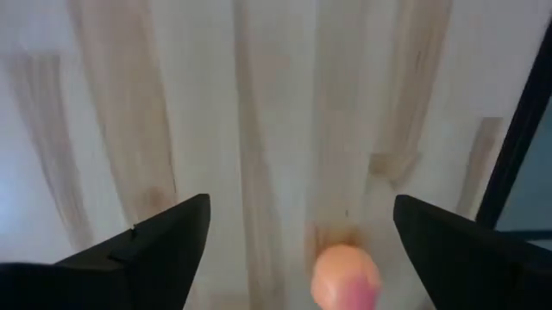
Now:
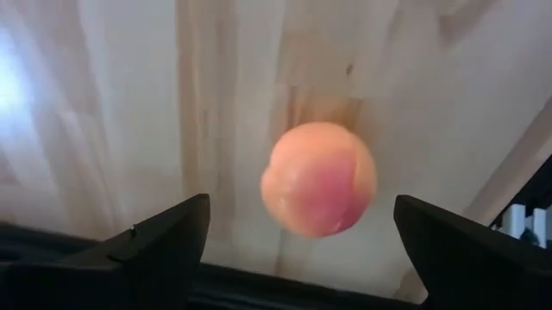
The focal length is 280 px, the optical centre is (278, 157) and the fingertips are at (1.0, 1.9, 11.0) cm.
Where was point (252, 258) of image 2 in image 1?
out of view
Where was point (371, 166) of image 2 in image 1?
[375, 269]
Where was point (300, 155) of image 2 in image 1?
[334, 275]
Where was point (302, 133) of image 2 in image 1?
[329, 258]
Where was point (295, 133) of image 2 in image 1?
[324, 258]
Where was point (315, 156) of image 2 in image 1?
[343, 275]
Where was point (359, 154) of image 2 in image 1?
[366, 265]
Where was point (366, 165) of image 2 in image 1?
[372, 270]
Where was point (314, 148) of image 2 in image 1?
[339, 269]
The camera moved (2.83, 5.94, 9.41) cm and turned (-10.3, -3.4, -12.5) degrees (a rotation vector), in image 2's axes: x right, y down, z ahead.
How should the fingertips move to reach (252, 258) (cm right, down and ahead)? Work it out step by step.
In image 1: out of view, so can't triangulate
Depth ≈ 22.5 cm
Right of the camera = (x − centre x) × depth ÷ focal length = (252 − 278) × 22.5 ÷ 280 = -2.1 cm
Down from the camera = (y − centre y) × depth ÷ focal length = (258 − 157) × 22.5 ÷ 280 = 8.1 cm
From the fingertips = (right, down, depth) − fingertips = (-2.1, 8.1, 22.5) − (1.0, 1.9, 11.0) = (-3.1, 6.2, 11.5) cm
Between the fingers? no
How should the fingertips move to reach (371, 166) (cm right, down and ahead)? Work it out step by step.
In image 1: (375, 269)
Lens distortion: small
Without the rotation = (375, 269) rotated by (10.3, 3.4, 12.5) degrees = (367, 235)
Shift in y = 235 − 166 = 69 px
Pixels from centre = 235 − 157 = 78 px
Depth = (focal length × move down − pixels from centre × move ahead) ÷ shift = (280 × 5.94 − 78 × 9.41) ÷ 69 = (1663.2 − 733.98) ÷ 69 = 929.22 ÷ 69 = 13.5 cm
Right of the camera = (x − centre x) × depth ÷ focal length = (371 − 278) × 13.5 ÷ 280 = 4.5 cm
Down from the camera = (y − centre y) × depth ÷ focal length = (166 − 157) × 13.5 ÷ 280 = 0.4 cm
From the fingertips = (right, down, depth) − fingertips = (4.5, 0.4, 13.5) − (1.0, 1.9, 11.0) = (3.5, -1.5, 2.5) cm
Between the fingers? no
